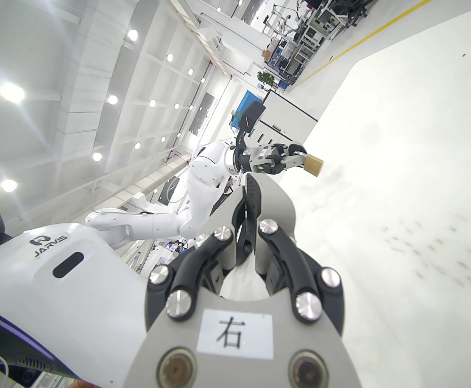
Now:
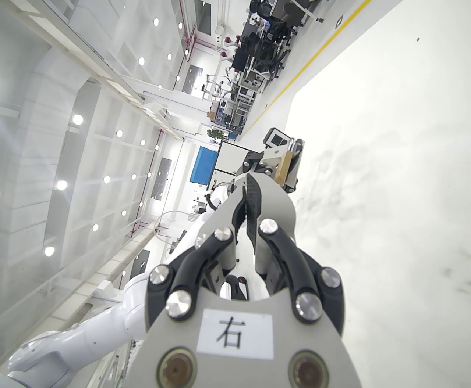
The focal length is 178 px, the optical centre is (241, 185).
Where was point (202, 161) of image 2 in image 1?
[245, 106]
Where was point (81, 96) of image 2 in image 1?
[139, 10]
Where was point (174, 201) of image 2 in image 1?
[208, 140]
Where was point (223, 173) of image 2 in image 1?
[263, 125]
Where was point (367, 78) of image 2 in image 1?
[412, 72]
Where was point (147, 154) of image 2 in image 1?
[192, 85]
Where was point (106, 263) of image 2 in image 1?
[143, 178]
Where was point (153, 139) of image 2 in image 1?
[201, 70]
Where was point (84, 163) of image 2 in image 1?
[134, 83]
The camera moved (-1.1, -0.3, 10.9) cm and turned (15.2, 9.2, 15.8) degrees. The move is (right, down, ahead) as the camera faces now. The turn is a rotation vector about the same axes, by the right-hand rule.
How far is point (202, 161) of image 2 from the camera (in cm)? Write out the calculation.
Same point in image 1: (245, 106)
Lens distortion: small
Without the rotation = (245, 106) rotated by (-15.2, -9.2, -15.8) degrees = (203, 162)
Parallax in x = 203 - 202 = 1 px, too small to triangulate
Depth by eye ≈ 211.2 cm
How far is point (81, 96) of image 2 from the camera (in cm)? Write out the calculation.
Same point in image 1: (139, 10)
Lens distortion: too large to triangulate
Depth by eye ≈ 312.6 cm
